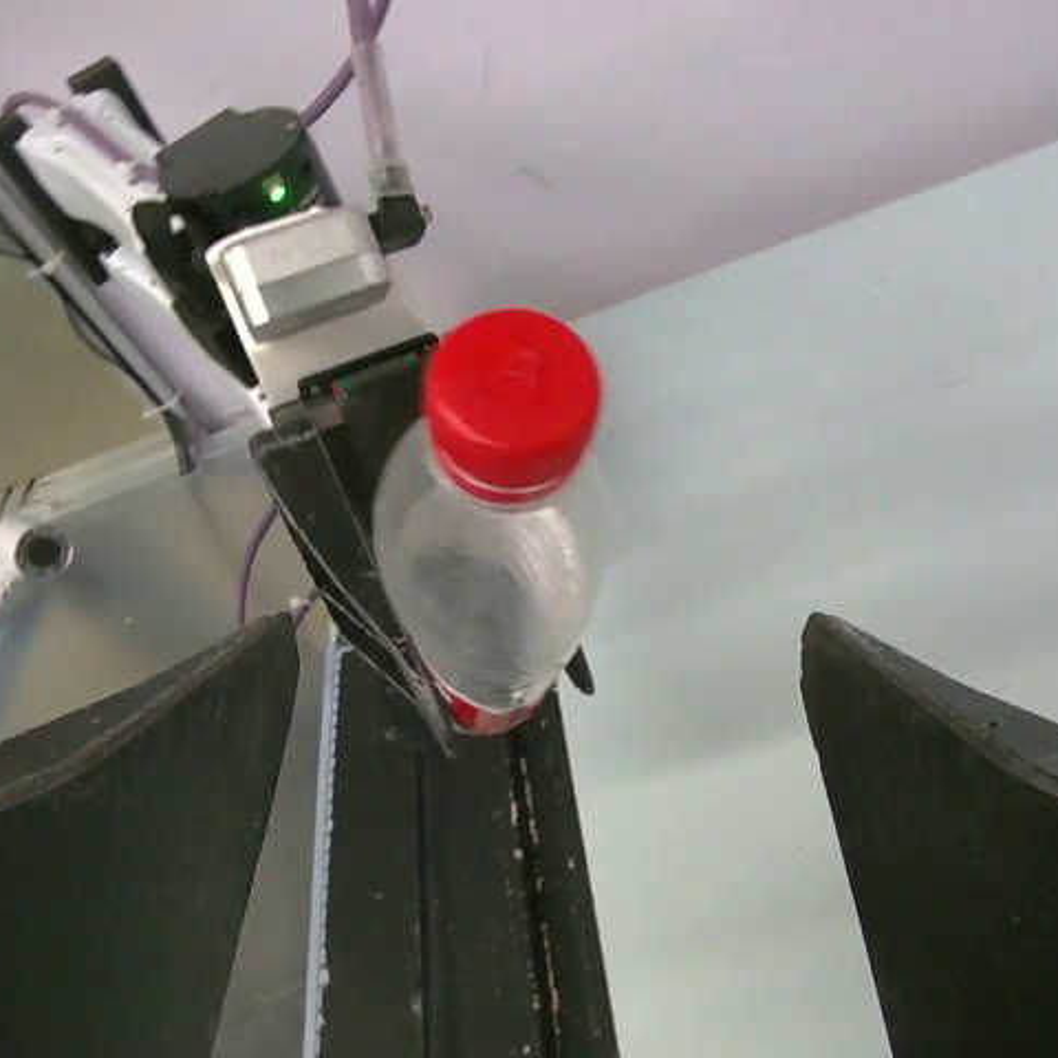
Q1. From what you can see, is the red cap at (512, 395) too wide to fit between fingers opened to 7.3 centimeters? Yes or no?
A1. No.

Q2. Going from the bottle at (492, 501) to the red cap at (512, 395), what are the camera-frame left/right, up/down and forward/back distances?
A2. 0.5 centimeters right, then 1.8 centimeters up, then 1.6 centimeters back.

